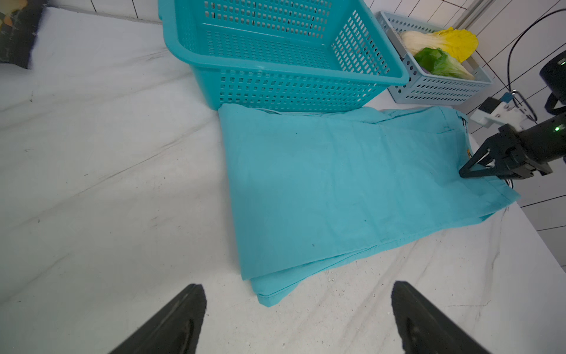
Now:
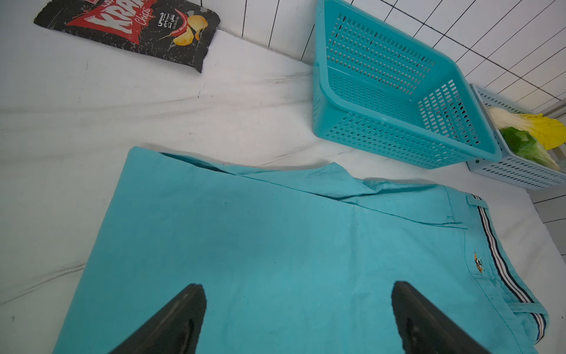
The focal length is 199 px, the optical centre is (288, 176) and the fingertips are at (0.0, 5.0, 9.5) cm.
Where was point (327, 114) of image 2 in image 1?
[204, 78]
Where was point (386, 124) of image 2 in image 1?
[273, 74]
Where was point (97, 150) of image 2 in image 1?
out of view
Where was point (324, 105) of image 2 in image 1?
[193, 69]
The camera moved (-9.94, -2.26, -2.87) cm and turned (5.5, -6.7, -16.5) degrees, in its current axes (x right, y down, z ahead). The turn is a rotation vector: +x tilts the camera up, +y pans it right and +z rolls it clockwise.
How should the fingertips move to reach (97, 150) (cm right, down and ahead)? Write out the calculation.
In image 1: out of view, so can't triangulate
Depth by eye ≈ 22.2 cm
Right of the camera ≈ -21.5 cm
Down from the camera ≈ -2.8 cm
Offset = (right, down, depth) - fingertips = (-21.5, -2.8, 22.2) - (0.0, 5.0, 9.5) = (-21.5, -7.8, 12.7) cm
Is that point where the fingertips would close? no
